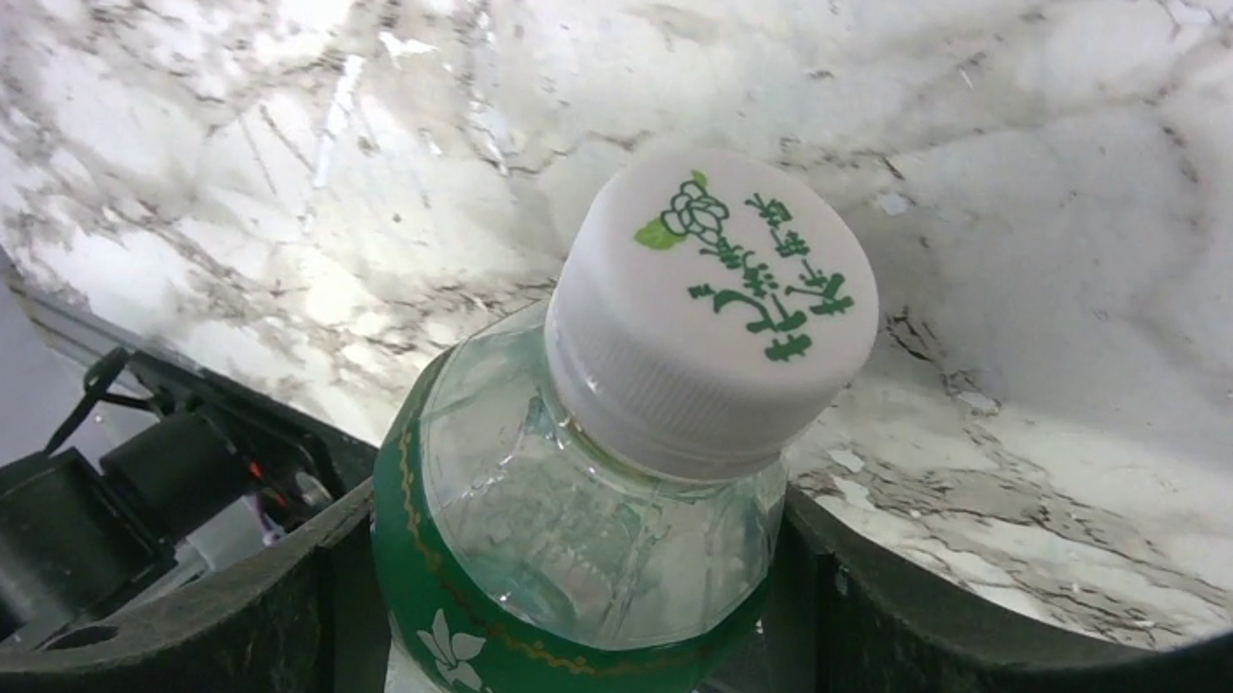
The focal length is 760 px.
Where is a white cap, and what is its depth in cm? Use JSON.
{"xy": [712, 314], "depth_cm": 7.8}
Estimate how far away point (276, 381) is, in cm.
37.6
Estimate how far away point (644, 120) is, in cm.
16.5
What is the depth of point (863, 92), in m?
0.135
